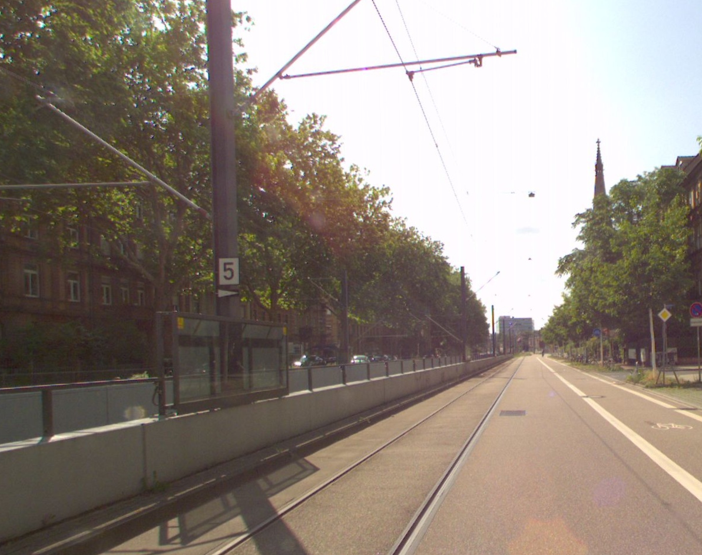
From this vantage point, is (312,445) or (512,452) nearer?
(512,452)

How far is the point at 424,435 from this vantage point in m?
10.4

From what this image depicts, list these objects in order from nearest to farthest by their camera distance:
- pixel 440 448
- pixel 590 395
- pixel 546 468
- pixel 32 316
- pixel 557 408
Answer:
pixel 546 468 < pixel 440 448 < pixel 557 408 < pixel 590 395 < pixel 32 316

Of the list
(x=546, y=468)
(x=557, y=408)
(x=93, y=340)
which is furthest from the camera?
(x=93, y=340)

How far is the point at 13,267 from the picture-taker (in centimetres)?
4345

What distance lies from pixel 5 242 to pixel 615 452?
42.9 meters

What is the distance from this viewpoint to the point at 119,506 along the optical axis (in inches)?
242

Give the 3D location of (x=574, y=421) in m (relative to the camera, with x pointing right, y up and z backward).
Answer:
(4.67, -2.96, -11.15)

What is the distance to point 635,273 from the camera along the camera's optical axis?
21612 millimetres

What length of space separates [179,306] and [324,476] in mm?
54172

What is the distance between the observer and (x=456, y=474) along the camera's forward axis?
687 centimetres

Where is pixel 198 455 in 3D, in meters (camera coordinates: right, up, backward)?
(-1.74, -2.16, -7.60)

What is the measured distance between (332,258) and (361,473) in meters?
41.9

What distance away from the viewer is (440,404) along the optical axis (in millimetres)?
16884

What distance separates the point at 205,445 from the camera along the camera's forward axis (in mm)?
7742

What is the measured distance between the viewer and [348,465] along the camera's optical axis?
8.01 m

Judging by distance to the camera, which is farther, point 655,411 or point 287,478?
point 655,411

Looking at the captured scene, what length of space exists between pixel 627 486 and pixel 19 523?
17.9ft

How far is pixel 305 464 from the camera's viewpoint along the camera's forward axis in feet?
27.6

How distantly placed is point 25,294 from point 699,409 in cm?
4286

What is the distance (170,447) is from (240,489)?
883 millimetres

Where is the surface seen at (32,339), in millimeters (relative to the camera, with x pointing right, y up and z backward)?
(-16233, -3613, -37200)

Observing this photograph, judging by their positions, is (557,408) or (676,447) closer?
(676,447)
